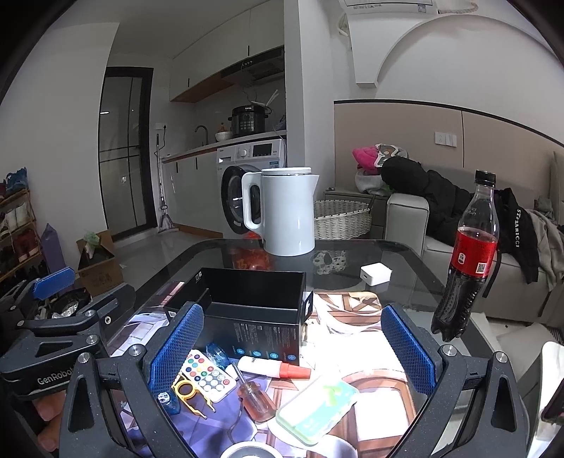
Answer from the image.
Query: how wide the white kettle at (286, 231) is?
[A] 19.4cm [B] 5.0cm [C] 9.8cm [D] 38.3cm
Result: A
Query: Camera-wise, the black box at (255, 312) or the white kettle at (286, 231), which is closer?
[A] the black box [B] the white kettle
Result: A
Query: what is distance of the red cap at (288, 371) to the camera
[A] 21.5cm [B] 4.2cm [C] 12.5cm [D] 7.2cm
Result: A
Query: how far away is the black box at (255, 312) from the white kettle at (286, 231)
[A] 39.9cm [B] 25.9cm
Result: B
